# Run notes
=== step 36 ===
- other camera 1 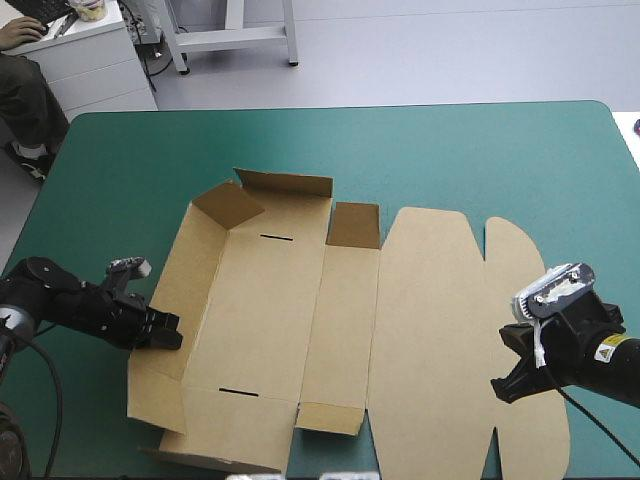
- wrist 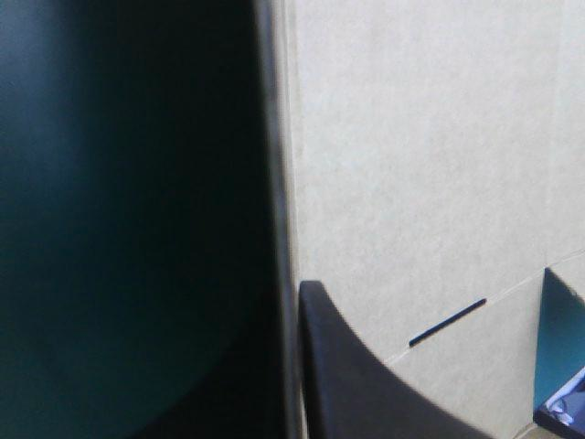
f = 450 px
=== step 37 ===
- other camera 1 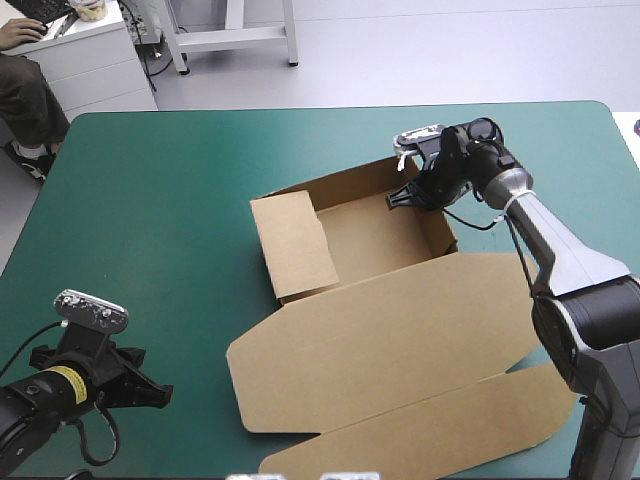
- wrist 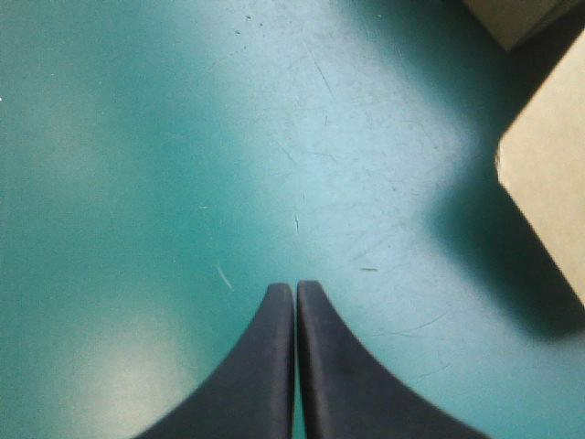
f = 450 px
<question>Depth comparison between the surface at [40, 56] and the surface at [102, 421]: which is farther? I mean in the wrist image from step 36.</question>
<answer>Comparing the surface at [40, 56] with the surface at [102, 421], the object at greater depth is the surface at [102, 421].</answer>
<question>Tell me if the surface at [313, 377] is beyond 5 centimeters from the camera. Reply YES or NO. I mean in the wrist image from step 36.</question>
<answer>YES</answer>
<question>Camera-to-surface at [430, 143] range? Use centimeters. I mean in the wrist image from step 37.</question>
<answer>The distance from the camera to the surface at [430, 143] is 28.0 centimeters.</answer>
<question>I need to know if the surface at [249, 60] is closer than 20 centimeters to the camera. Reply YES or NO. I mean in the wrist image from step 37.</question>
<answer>NO</answer>
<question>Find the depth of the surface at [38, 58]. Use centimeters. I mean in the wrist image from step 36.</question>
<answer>From where the picture was taken, the surface at [38, 58] is about 12.4 centimeters away.</answer>
